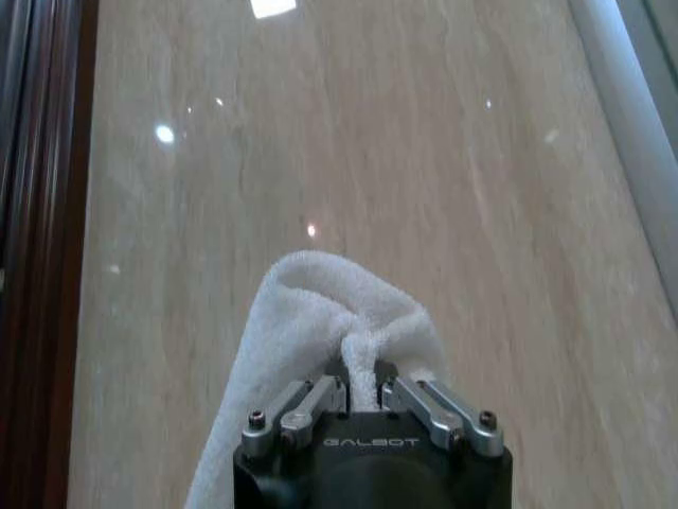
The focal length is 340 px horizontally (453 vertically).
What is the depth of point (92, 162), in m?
0.34
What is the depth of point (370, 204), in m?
0.32
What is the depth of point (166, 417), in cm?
27.7
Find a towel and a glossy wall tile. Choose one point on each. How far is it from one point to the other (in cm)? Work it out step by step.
Towel: pixel (317, 306), depth ≈ 22.9 cm
Glossy wall tile: pixel (424, 126), depth ≈ 33.3 cm
Difference in the image plane ≈ 15.4 cm
Depth difference = 33.3 - 22.9 = 10.4 cm
Straight-line distance = sqrt(difference in the image plane^2 + depth difference^2) = sqrt(15.4^2 + 10.4^2) = 18.6 cm
